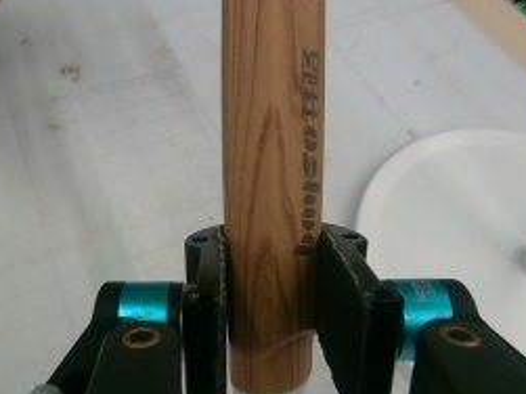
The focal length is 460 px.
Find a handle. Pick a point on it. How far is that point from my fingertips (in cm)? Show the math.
Where the fingertips would meet: pixel (259, 273), depth ≈ 11.2 cm
Handle: pixel (269, 206), depth ≈ 9.2 cm
Ahead = object depth - fingertip depth = 9.2 - 11.2 = -2.0 cm
Right of the fingertips ≈ 0.0 cm
Down from the fingertips ≈ -1.5 cm
Distance = sqrt(ahead^2 + right^2 + down^2) = sqrt((-2.0)^2 + 0.0^2 + (-1.5)^2) = 2.5 cm
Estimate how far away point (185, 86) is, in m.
0.335
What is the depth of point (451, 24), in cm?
38.9
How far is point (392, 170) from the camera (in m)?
0.287
